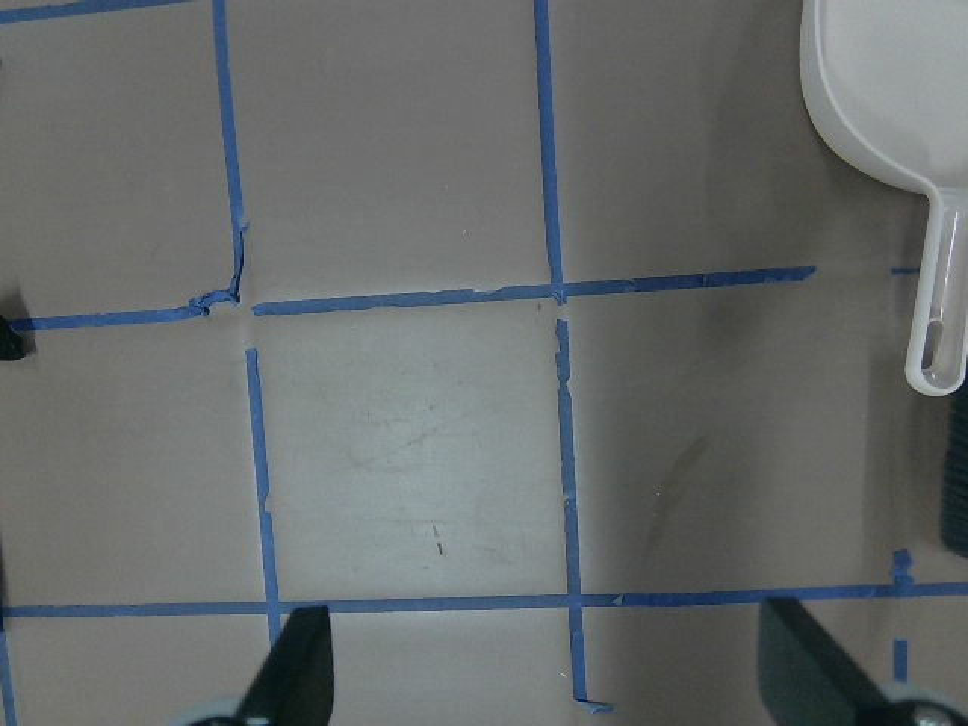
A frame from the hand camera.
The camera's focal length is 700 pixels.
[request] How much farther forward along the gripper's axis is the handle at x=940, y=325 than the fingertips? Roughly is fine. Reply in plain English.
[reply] The fingertips would draw even with the handle at x=940, y=325 after a forward move of 28 cm.
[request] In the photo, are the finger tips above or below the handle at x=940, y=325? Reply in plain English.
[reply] In the photo, the finger tips are below the handle at x=940, y=325.
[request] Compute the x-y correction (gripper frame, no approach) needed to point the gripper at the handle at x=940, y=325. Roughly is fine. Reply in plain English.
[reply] Aligning the claw with the handle at x=940, y=325 in the tool frame takes 26 cm to the right and 5 cm up.
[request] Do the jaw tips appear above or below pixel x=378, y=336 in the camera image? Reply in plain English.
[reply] In the camera image, the jaw tips are below pixel x=378, y=336.
